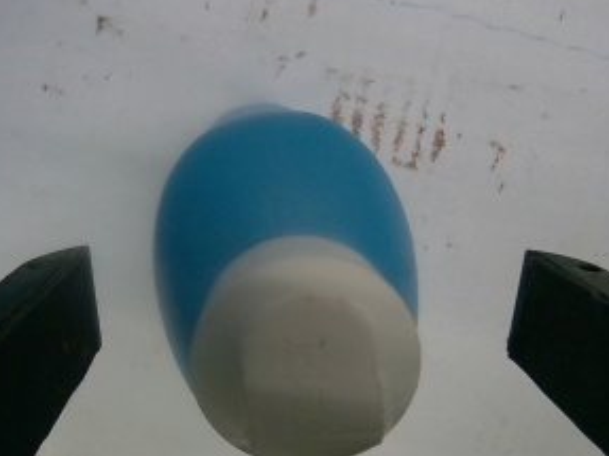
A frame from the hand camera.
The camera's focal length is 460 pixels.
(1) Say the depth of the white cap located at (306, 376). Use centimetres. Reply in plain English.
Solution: The distance between the lens and the white cap located at (306, 376) is 5.5 centimetres.
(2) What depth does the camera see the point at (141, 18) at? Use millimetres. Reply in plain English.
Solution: The distance from the camera to the point at (141, 18) is 218 millimetres.
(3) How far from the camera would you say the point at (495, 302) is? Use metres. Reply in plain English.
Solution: From the viewpoint of this photo, the point at (495, 302) is 0.280 metres away.
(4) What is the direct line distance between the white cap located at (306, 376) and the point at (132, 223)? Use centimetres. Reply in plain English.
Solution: Taking depth into account, the white cap located at (306, 376) and the point at (132, 223) are 20.9 centimetres apart.
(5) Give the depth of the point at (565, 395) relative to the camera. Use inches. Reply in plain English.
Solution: The point at (565, 395) has a depth from the camera of 3.4 inches.
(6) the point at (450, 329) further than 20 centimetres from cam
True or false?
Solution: True.
